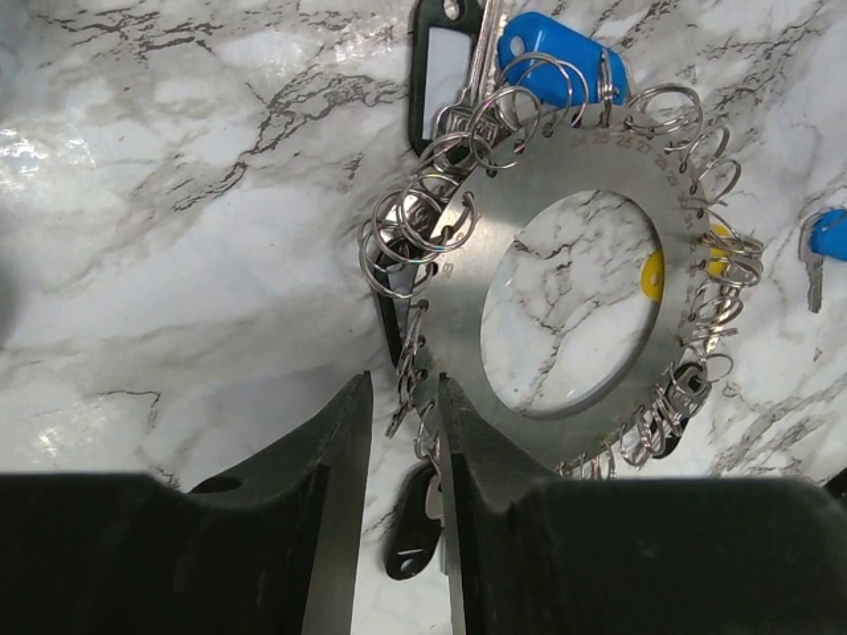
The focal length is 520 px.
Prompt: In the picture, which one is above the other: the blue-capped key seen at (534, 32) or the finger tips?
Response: the blue-capped key seen at (534, 32)

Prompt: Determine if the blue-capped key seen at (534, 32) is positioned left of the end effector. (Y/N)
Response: N

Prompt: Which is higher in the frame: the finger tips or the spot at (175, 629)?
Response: the finger tips

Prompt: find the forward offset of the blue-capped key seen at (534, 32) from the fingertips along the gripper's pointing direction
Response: ~8.4 centimeters

